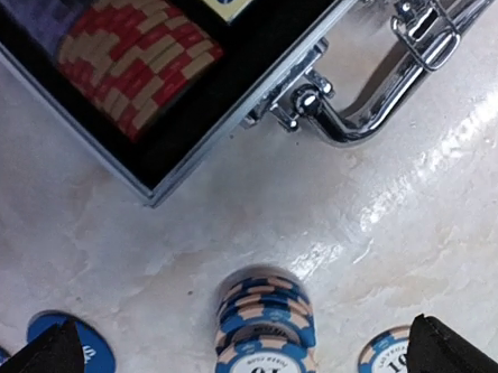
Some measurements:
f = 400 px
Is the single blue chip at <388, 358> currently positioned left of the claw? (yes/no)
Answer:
No.
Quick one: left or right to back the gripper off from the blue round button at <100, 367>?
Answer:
Right.
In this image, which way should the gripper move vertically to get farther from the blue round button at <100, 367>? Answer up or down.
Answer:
Up.
